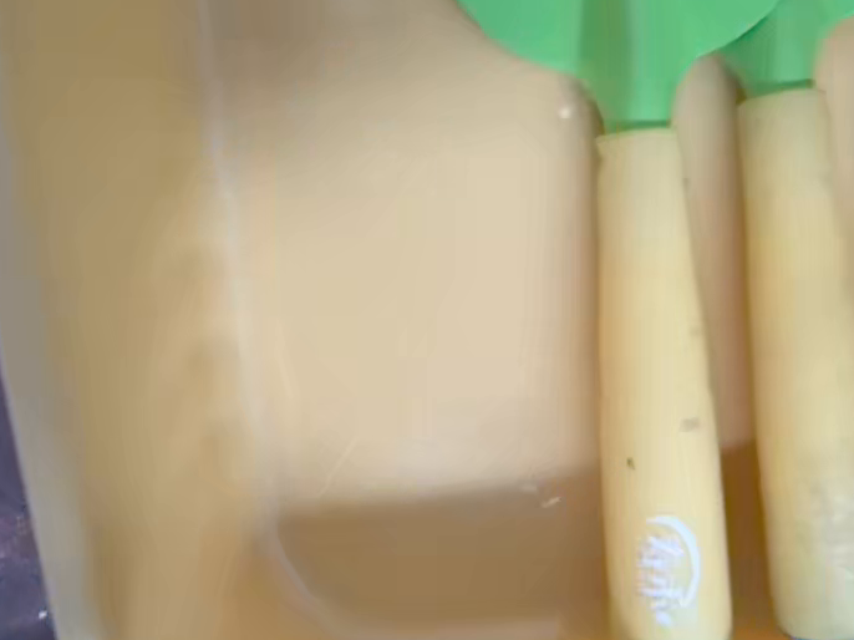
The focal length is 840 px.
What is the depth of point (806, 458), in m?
0.163
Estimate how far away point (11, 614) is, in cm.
17.1
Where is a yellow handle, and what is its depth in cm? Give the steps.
Pixel: (660, 463)
Edges: (601, 411), (711, 403)
Size in pixels = √((711 - 601)² + (411 - 403)²) = 110 px
Real size ≈ 2.1 cm
Distance = focal length × real size / size in pixels = 840 × 2.1 / 110 = 16.0 cm
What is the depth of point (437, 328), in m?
0.172
